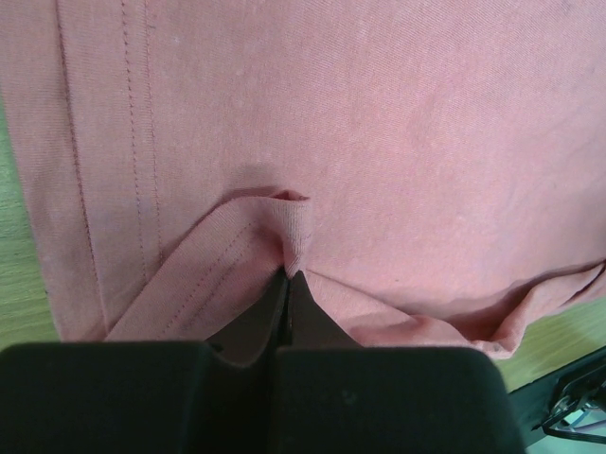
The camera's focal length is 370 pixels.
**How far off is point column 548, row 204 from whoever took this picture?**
Approximately 22.6 centimetres

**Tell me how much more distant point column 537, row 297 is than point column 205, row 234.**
Approximately 12.7 centimetres

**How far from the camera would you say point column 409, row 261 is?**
Approximately 19.1 centimetres

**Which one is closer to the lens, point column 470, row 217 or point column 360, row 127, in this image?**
Point column 360, row 127

